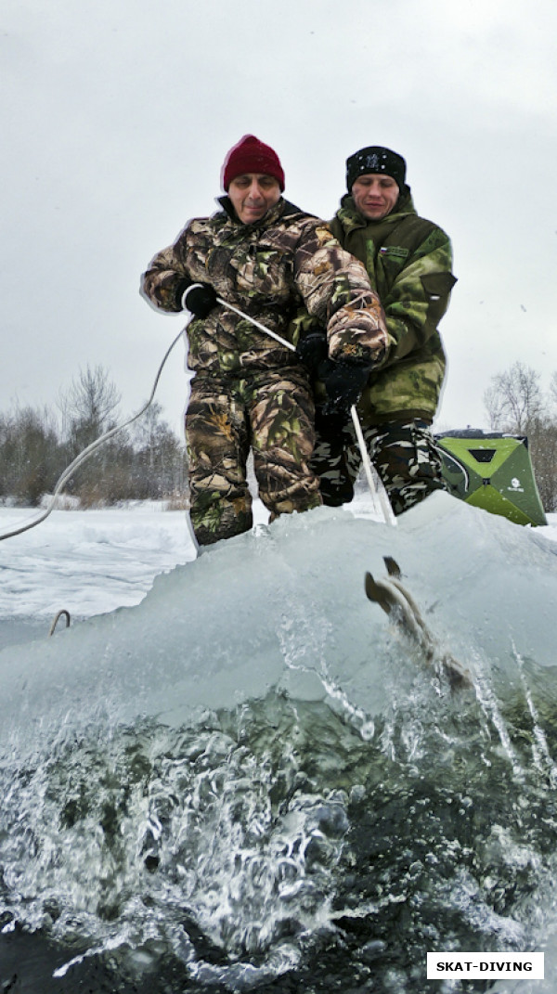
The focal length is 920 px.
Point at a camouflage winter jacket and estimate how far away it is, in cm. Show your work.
Position in the image: (267, 290)
Edge pixels: (148, 268), (381, 310)
Apparent span = √((381 - 148)² + (310 - 268)²) = 237 px
Real span ≈ 91.5 cm
Depth = focal length × real span / apparent span = 920 × 91.5 / 237 = 355.2 cm
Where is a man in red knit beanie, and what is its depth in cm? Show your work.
Position in the image: (250, 359)
Edge pixels: (247, 529), (267, 148)
Apparent span = √((267 - 247)² + (529 - 148)²) = 382 px
Real span ≈ 147.2 cm
Depth = focal length × real span / apparent span = 920 × 147.2 / 382 = 354.5 cm
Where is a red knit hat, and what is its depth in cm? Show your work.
Position in the image: (252, 161)
Edge pixels: (225, 159), (279, 162)
Apparent span = √((279 - 225)² + (162 - 159)²) = 54 px
Real span ≈ 21.9 cm
Depth = focal length × real span / apparent span = 920 × 21.9 / 54 = 373.1 cm
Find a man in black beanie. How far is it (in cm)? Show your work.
Position in the image: (409, 330)
Edge pixels: (395, 154), (395, 512)
Apparent span = 512 - 154 = 358 px
Real span ≈ 147.5 cm
Depth = focal length × real span / apparent span = 920 × 147.5 / 358 = 379.1 cm
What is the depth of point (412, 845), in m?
2.207
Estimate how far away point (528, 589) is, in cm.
266.6
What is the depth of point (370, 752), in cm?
233.5
